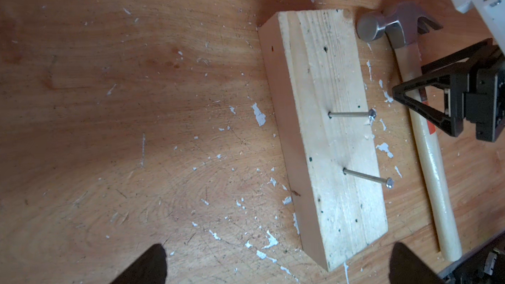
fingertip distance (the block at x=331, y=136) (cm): 12.3
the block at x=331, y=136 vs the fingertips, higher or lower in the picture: higher
